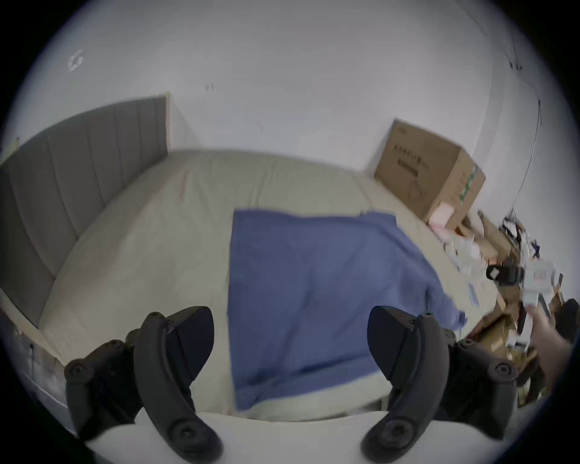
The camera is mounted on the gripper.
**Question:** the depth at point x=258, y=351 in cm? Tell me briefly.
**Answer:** 23.7 cm from the camera.

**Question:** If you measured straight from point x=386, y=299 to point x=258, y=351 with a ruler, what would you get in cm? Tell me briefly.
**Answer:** Estimated: 31.9 cm.

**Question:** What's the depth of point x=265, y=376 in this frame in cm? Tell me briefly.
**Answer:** Roughly 20.5 cm from the viewpoint.

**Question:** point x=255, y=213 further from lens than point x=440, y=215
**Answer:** nope

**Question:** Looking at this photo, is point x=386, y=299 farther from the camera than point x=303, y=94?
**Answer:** nope

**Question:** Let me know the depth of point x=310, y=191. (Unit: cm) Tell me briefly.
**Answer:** Depth: 71.7 cm.

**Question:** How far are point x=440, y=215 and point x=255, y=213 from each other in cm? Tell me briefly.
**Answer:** Best guess: 103.8 cm.

